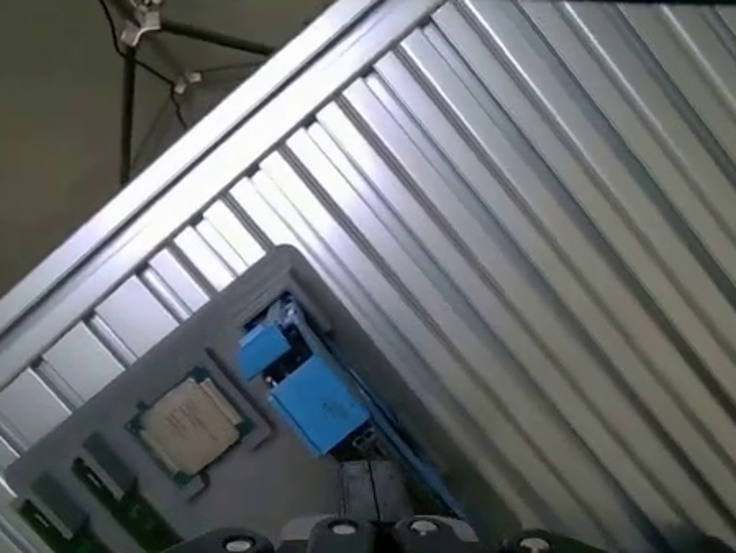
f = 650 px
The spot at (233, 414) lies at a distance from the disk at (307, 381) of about 15.3 cm.
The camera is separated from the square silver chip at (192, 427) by 32.7 cm.
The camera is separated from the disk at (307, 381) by 19.2 cm.
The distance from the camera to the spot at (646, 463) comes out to 37.8 cm.
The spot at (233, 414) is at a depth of 33.0 cm.
